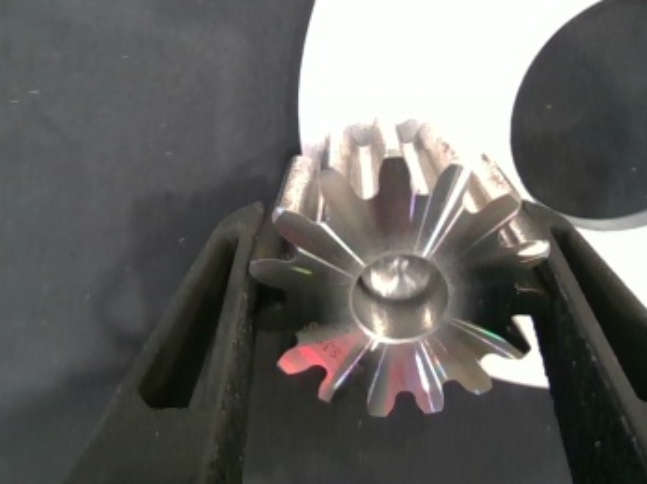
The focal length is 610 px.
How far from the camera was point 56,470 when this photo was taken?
0.18m

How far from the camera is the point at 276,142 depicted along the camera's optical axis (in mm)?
136

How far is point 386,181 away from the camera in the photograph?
0.09 metres

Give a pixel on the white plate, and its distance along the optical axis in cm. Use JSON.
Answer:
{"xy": [418, 26], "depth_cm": 11.9}

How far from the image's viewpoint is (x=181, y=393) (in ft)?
0.28

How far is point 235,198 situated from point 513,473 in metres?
0.12

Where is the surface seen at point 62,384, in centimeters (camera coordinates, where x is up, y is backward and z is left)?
(-4.0, -17.0, 7.3)

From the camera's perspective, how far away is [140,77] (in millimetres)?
131

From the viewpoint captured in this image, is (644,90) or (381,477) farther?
(381,477)

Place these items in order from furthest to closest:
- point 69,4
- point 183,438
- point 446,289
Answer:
point 69,4 → point 446,289 → point 183,438

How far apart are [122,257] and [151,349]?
7.1 cm

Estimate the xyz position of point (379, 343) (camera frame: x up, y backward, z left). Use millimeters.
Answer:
(-17, -103, -9)

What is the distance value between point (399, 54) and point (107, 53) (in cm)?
6.2

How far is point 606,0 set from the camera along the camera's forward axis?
11.9 centimetres

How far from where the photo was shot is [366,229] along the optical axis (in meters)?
0.10

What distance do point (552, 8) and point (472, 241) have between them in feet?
0.18

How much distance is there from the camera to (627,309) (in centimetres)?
9.0

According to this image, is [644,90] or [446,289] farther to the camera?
[644,90]
